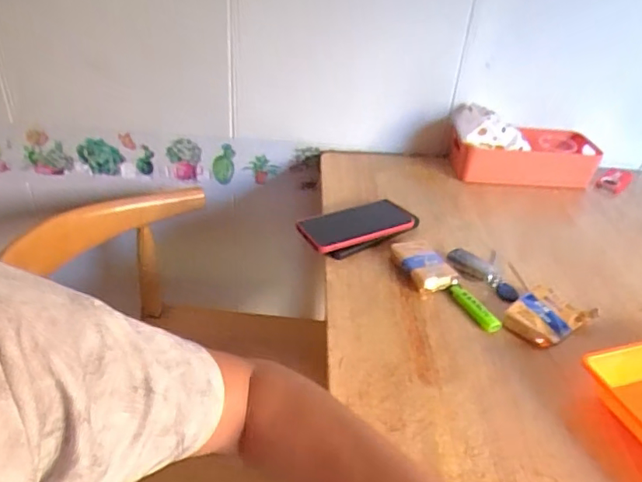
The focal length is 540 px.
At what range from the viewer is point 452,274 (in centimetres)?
65.8

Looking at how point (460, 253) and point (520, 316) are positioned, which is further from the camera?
point (460, 253)

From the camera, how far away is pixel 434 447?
479mm

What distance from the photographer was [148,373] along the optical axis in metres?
0.319

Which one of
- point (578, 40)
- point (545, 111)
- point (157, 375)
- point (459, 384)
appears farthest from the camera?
point (545, 111)

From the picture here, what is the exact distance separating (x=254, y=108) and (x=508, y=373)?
71.1 centimetres

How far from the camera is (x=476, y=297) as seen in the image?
0.667 m

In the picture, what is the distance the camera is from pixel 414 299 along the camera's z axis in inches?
25.19

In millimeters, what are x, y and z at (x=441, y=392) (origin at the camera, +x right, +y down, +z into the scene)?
(120, 150, 533)

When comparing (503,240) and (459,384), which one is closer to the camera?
(459,384)

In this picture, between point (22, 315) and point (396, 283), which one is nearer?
point (22, 315)

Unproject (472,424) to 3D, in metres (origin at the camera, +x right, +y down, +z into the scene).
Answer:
(0.141, 0.171, 0.500)

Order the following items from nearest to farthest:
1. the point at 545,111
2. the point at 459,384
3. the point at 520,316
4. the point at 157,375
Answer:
the point at 157,375, the point at 459,384, the point at 520,316, the point at 545,111

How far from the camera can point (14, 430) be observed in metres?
0.237

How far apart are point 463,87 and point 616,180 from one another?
31.1 cm

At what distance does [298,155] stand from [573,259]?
0.463 meters

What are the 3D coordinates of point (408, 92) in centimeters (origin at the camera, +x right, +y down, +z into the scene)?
(13.0, -22.2, 80.1)

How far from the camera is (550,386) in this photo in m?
0.546

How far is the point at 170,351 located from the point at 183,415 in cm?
4.1

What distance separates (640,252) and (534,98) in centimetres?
36.5

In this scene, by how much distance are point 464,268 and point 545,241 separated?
167 mm

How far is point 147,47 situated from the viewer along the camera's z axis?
0.781 metres

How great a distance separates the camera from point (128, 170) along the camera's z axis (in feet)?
2.999
